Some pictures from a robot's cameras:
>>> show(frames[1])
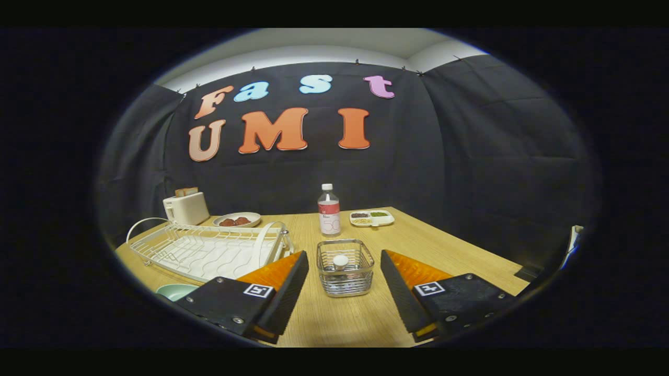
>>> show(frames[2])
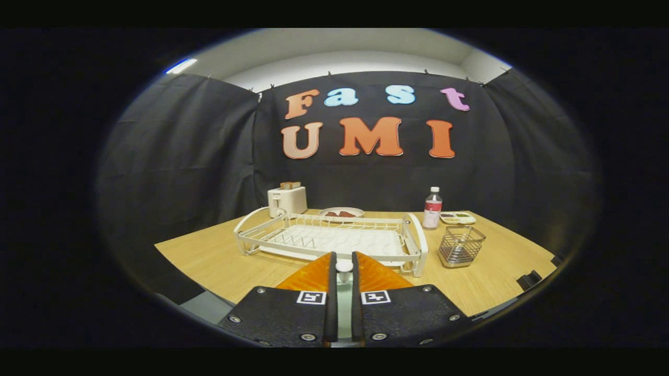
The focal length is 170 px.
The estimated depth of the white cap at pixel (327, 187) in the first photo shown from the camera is 0.466 metres.
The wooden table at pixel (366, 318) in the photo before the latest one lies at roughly 0.173 metres from the camera.
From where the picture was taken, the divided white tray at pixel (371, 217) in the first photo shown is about 0.612 metres away.
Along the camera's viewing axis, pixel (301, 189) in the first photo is 0.768 metres out.
